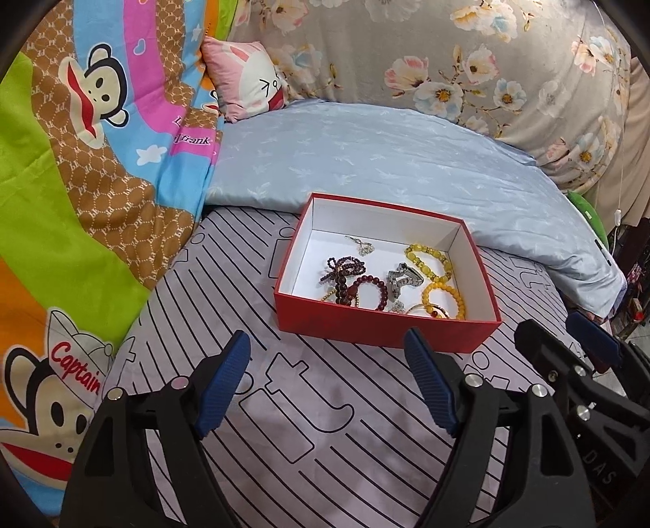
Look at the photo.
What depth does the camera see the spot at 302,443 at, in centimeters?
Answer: The camera is 18 centimeters from the spot at 302,443.
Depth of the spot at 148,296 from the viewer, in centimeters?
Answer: About 30 centimeters.
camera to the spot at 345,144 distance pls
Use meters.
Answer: I'd say 0.58 meters.
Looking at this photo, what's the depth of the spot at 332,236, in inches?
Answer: Close to 15 inches.
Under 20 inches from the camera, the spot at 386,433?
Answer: Yes
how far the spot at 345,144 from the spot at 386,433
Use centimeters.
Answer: 60 centimeters or so.
